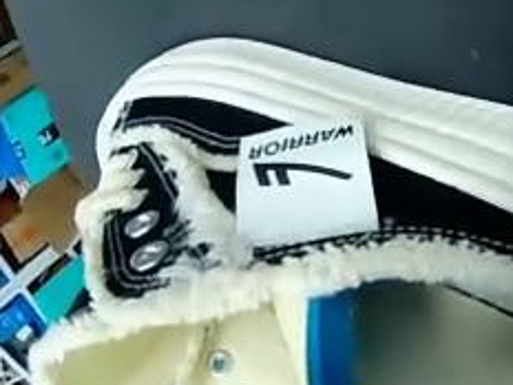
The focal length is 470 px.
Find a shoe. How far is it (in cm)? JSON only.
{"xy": [511, 271], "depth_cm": 8.8}
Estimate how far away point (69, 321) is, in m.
0.106
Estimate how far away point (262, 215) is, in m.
0.109
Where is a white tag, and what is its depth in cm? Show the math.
Position in the image: (301, 175)
Endpoints: (238, 193), (369, 173)
Size in the image = √((369 − 238)² + (193 − 173)²) = 133 px
Real size ≈ 3.3 cm
Distance = focal length × real size ÷ size in the image = 470 × 3.3 ÷ 133 = 11.7 cm
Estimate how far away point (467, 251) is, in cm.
9.1
